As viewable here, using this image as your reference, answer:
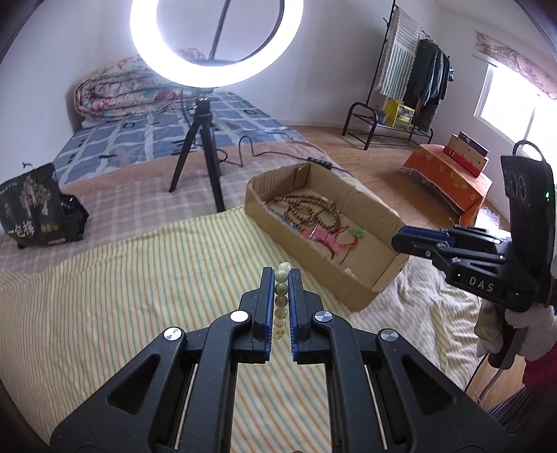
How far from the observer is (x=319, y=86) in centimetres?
168.3

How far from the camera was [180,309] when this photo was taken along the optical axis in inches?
8.98

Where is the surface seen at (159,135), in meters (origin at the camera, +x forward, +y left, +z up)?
(0.629, 0.421, 0.298)

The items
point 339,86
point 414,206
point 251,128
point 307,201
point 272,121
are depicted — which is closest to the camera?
point 307,201

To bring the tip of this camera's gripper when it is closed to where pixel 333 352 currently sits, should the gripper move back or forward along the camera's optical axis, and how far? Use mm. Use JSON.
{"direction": "back", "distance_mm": 73}

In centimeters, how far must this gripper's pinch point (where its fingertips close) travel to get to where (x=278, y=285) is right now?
1.1

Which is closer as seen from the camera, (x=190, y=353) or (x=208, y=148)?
(x=190, y=353)

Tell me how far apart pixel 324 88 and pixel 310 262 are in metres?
1.962

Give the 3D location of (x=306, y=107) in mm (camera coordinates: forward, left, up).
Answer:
(1800, -249, 1050)

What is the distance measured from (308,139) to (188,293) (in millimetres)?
1636

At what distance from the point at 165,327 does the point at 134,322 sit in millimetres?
44

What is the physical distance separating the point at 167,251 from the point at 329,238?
231 millimetres

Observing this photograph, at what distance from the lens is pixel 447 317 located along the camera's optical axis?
0.260 meters

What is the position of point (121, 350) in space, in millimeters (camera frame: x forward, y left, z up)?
(165, 185, -152)

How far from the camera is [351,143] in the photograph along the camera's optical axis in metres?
1.810

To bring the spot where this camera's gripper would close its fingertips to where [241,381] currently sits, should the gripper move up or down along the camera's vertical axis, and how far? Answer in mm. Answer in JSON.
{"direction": "down", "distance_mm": 138}

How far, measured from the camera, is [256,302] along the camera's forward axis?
8.9 cm

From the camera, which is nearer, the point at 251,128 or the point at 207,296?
the point at 207,296

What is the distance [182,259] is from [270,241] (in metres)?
0.138

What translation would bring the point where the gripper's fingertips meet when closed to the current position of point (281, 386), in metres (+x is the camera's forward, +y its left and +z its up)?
(0.052, -0.002, -0.146)

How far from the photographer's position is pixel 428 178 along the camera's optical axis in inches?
52.69

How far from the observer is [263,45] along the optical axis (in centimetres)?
25.8

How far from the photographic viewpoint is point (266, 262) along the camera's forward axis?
0.305m

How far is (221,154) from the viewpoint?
0.526 metres

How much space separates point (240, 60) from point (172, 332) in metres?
0.340

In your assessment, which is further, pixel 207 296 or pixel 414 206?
pixel 414 206

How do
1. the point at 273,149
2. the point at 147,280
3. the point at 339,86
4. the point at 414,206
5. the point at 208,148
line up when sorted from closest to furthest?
1. the point at 147,280
2. the point at 208,148
3. the point at 273,149
4. the point at 414,206
5. the point at 339,86
